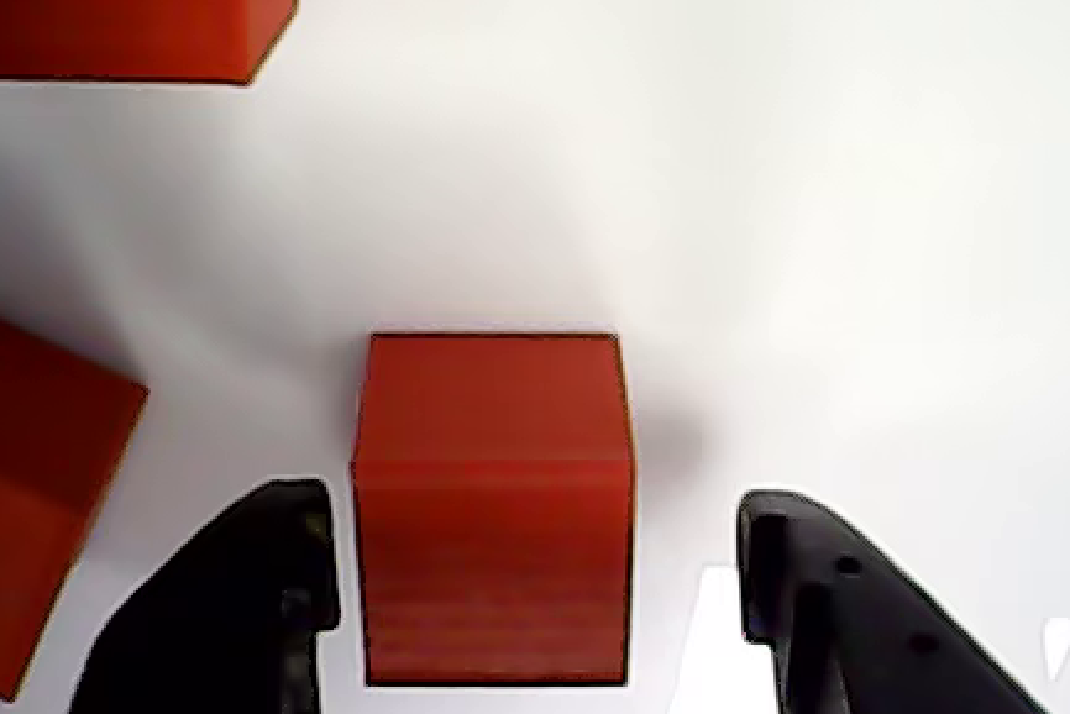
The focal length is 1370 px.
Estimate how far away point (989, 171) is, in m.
0.102
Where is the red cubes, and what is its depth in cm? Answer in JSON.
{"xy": [492, 505], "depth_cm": 9.1}
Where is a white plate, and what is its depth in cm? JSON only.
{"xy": [834, 43], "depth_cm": 9.8}
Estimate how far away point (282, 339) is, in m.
0.107
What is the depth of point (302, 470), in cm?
11.2
